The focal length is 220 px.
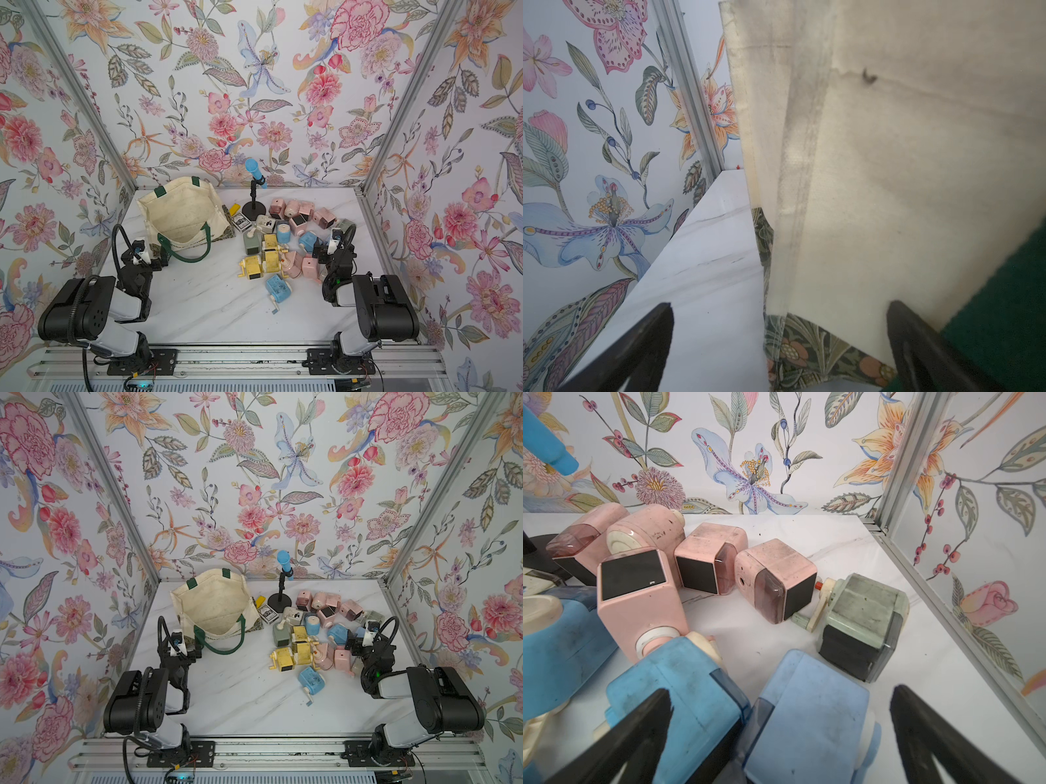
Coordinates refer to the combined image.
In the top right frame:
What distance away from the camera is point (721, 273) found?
271mm

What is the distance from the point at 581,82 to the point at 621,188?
134mm

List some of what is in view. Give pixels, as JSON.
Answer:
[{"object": "leafy strip", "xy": [810, 349]}, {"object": "green handle", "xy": [1031, 305]}]

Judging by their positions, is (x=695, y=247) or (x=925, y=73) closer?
(x=925, y=73)

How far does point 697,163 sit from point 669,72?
0.580 feet

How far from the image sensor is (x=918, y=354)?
0.078 m

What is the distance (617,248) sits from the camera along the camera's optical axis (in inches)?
12.16

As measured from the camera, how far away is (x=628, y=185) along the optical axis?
0.330 metres

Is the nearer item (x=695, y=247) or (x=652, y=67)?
(x=695, y=247)

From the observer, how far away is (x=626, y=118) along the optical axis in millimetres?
328

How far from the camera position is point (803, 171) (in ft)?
0.300

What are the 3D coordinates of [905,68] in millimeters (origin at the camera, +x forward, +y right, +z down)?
(62, 35, -34)

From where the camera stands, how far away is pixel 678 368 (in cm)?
19.2

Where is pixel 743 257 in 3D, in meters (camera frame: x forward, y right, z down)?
(0.285, -0.053, 0.075)

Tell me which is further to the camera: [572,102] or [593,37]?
[593,37]

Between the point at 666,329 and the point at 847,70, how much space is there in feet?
0.381

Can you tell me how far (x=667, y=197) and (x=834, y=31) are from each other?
0.418 metres

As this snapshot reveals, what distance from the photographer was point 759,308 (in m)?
0.226
